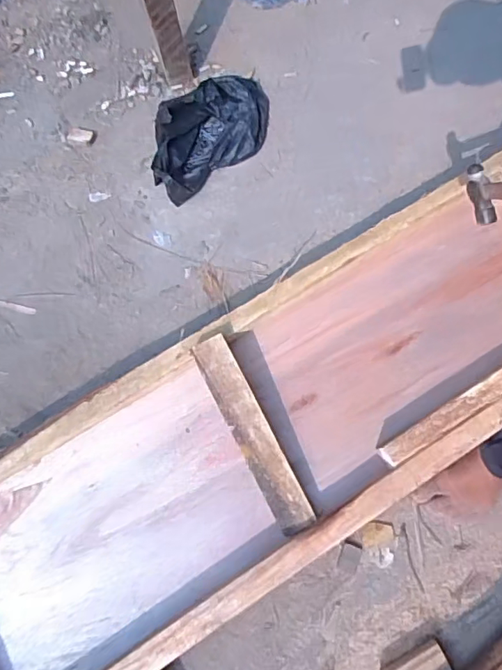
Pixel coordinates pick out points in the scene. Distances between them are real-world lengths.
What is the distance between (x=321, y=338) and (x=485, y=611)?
0.510 metres

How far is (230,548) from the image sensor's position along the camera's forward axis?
0.863 m

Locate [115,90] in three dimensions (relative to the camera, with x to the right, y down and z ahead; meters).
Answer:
(-0.303, -0.549, 1.154)

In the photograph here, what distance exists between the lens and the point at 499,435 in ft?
2.773

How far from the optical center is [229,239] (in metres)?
1.049

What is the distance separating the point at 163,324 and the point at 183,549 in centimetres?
39.1

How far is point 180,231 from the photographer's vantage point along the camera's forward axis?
105.8cm

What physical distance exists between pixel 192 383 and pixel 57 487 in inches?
10.67

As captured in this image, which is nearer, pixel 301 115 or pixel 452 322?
pixel 452 322

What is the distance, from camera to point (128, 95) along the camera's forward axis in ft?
3.776

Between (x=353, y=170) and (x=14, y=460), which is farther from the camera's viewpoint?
(x=353, y=170)

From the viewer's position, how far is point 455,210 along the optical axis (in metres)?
0.956

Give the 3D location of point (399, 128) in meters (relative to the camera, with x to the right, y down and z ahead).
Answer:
(0.329, -0.458, 1.118)

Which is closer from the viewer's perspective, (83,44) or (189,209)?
(189,209)

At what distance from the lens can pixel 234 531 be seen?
870 millimetres

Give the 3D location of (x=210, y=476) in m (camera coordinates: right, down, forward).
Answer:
(-0.065, 0.231, 0.890)

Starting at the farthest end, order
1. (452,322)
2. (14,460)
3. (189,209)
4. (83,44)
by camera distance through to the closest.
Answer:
(83,44) > (189,209) > (452,322) > (14,460)

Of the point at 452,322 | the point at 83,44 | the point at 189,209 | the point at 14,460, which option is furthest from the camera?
the point at 83,44

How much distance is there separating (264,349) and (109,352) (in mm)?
294

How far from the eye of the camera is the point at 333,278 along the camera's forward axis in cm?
93.6

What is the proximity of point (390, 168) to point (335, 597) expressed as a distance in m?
0.829

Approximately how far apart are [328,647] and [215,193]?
2.764 feet

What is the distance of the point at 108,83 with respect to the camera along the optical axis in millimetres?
1158
